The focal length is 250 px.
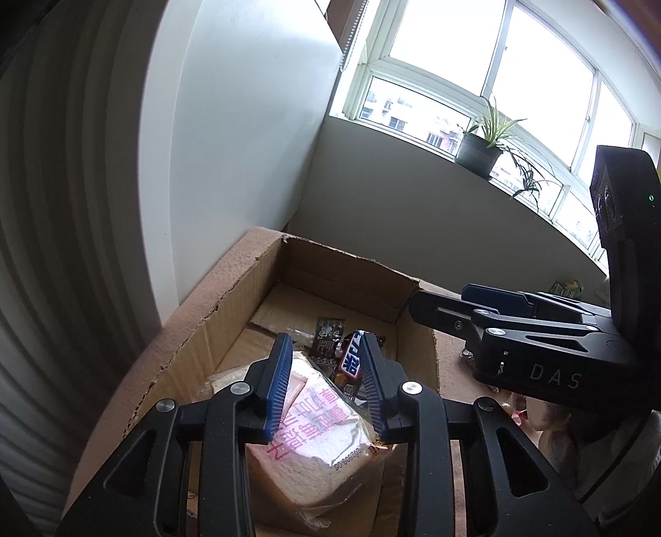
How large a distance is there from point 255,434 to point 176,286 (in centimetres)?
20.6

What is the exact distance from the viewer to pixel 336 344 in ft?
0.721

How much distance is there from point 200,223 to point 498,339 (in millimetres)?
262

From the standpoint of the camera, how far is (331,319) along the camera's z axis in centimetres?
24.3

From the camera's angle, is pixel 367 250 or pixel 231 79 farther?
pixel 367 250

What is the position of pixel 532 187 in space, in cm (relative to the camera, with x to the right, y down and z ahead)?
(54.6, -23.0, 47.6)

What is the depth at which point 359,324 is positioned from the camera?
10.75 inches

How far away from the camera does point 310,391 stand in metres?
0.158

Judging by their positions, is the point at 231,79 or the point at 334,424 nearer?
the point at 334,424

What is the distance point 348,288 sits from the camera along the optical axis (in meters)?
0.282

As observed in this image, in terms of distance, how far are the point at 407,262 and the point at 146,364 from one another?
0.806 metres

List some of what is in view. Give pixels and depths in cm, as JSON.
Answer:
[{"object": "open cardboard box", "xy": [231, 298], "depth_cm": 18.3}, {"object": "wrapped bread slice", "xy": [326, 446], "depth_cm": 11.9}, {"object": "small black packet", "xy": [329, 337], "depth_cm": 22.3}, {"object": "potted plant", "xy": [479, 149], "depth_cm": 59.8}]

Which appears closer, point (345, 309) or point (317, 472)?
point (317, 472)

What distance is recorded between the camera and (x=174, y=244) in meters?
0.199

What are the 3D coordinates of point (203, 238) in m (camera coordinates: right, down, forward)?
(-0.134, -0.039, 0.253)

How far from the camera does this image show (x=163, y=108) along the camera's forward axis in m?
0.110

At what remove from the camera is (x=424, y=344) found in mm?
205

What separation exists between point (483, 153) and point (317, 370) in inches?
30.68
